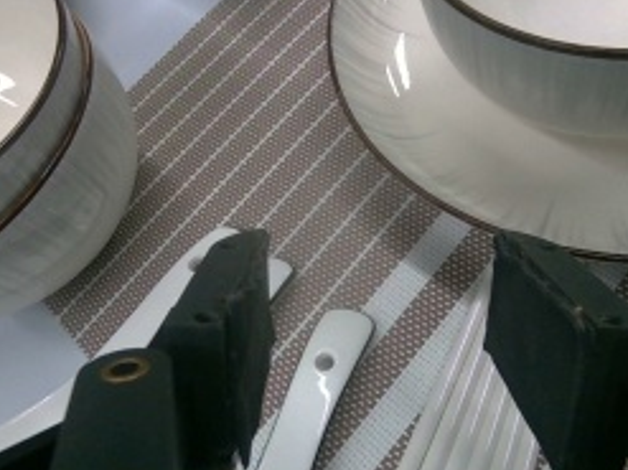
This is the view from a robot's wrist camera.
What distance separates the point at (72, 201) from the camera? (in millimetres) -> 160 mm
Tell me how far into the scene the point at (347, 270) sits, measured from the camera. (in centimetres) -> 18.5 cm
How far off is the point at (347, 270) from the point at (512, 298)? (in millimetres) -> 99 mm
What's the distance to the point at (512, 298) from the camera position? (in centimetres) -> 8.8 cm
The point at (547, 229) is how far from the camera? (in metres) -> 0.156 m
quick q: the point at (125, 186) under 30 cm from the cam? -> yes
